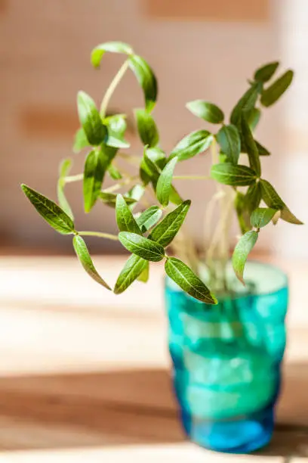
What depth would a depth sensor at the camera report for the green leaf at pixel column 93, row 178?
45.4 cm

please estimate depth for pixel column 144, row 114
45.9 cm

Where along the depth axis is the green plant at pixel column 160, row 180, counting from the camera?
41.9 cm

